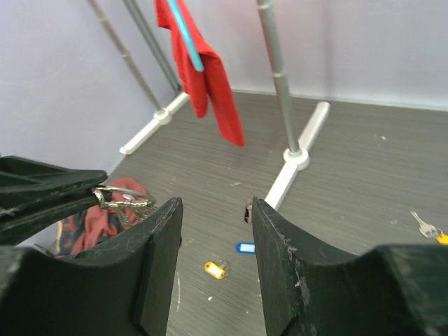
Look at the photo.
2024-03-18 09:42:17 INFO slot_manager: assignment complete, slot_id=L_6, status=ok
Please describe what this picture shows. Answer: Black gripper fingers are seen above a grey work surface with small tagged items, a hanging red cloth, metal poles on white bases, and pale walls behind.
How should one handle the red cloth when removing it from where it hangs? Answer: Grasp the fabric gently and lift it clear without pulling on the nearby poles.
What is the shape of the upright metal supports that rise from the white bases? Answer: Long, thin and cylindrical
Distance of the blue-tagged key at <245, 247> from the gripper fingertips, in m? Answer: 0.447 metres
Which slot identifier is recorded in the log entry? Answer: L_6
